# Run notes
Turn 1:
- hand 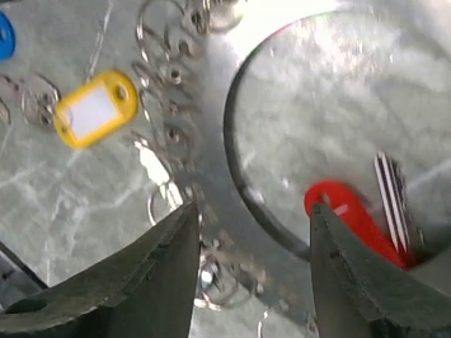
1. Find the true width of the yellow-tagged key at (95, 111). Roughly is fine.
Around 23 millimetres.
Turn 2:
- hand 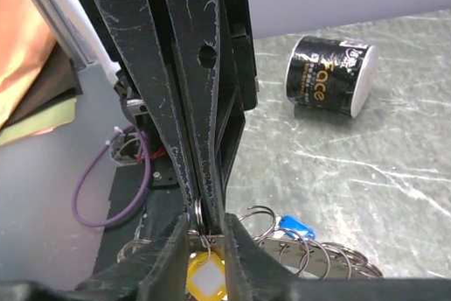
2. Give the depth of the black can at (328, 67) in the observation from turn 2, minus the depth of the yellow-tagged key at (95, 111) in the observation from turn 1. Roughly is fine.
259 millimetres.
